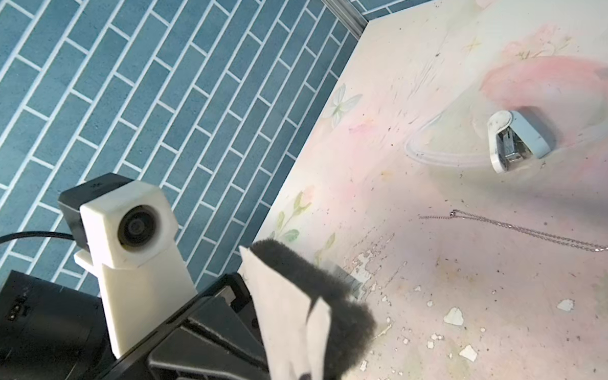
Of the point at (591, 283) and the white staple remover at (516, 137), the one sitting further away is the white staple remover at (516, 137).
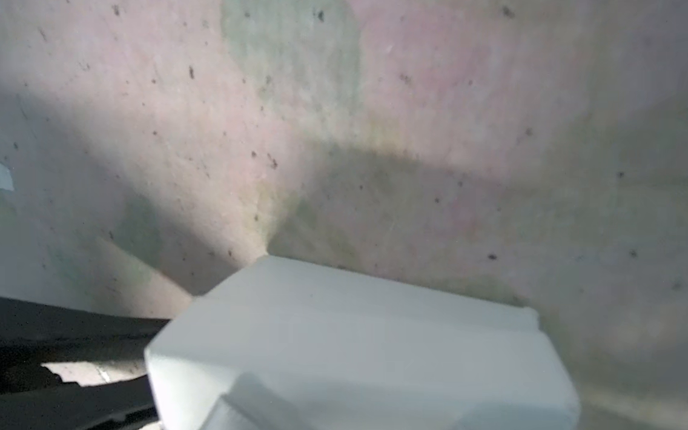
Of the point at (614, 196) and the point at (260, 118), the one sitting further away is the point at (260, 118).
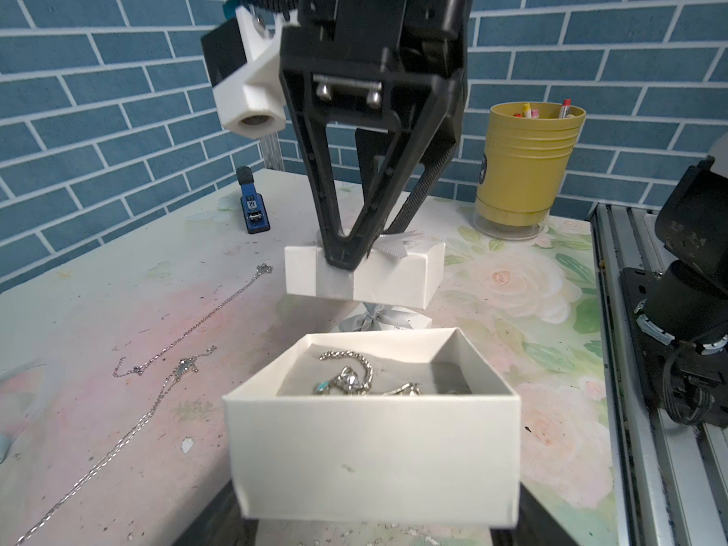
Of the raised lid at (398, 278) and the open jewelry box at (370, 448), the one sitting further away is the raised lid.
